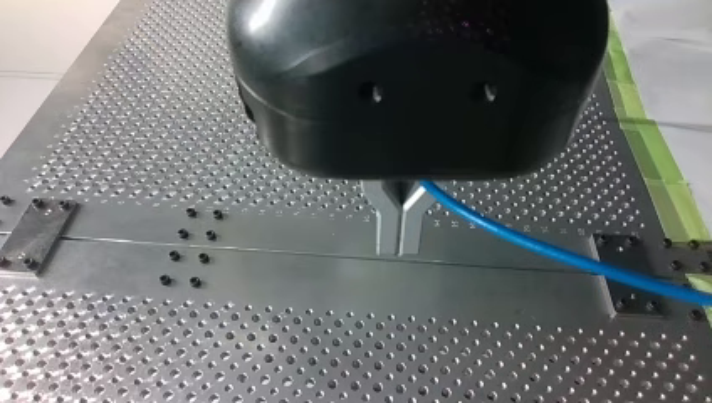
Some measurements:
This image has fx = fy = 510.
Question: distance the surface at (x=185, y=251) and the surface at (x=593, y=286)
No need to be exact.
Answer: 427 millimeters.

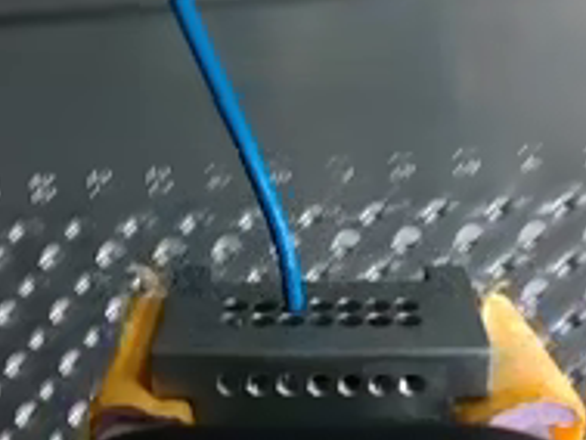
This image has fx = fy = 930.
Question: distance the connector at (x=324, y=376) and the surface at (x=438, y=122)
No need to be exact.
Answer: 188 millimeters.

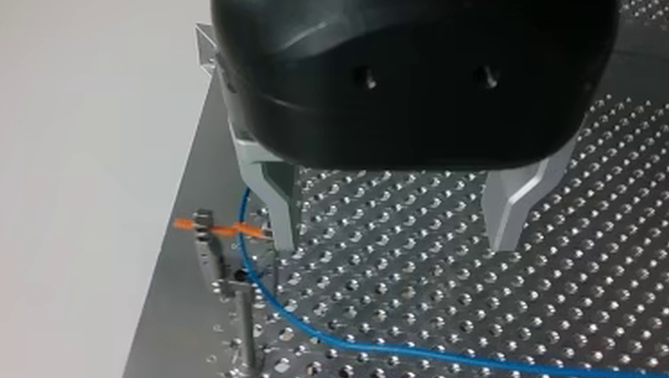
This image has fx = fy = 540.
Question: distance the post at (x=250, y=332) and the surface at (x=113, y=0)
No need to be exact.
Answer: 399 millimeters.

